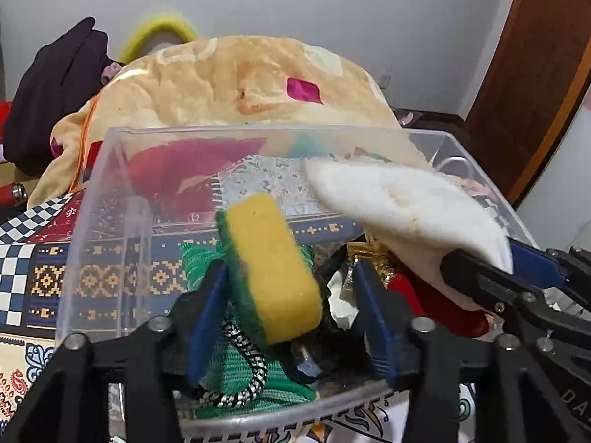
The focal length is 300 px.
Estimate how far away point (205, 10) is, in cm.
116.9
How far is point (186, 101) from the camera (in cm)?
57.8
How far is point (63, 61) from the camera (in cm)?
52.5
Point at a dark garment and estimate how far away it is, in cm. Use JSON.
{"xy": [65, 72], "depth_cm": 51.5}
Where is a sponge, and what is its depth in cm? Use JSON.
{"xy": [277, 299], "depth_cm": 10.6}
